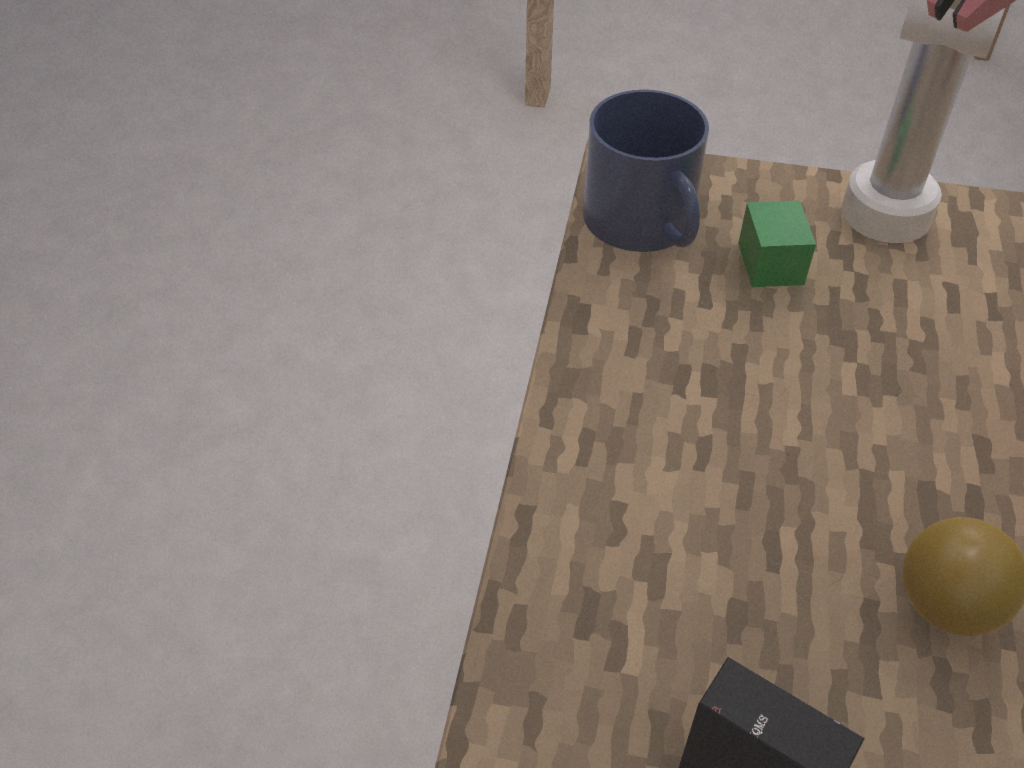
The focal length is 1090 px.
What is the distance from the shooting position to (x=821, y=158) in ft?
7.07

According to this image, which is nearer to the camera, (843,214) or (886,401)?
(886,401)

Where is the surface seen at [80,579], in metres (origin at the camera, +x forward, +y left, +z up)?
(1.513, 0.598, -0.271)

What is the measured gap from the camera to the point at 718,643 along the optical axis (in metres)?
0.63

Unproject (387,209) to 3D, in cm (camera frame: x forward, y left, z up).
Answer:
(204.2, 23.3, 32.6)

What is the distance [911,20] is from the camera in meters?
0.74

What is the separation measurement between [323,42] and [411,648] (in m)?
1.50

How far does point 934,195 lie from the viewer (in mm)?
848

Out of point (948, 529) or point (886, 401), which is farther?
point (886, 401)

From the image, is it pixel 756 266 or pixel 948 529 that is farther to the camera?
pixel 756 266

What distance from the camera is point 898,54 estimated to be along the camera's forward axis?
2404 millimetres

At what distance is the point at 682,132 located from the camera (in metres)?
0.86

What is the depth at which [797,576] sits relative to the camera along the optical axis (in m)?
0.66

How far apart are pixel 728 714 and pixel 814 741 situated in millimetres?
40

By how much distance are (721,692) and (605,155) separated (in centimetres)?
42.6

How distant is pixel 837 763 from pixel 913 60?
503mm

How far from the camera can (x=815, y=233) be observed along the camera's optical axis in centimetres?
87.1
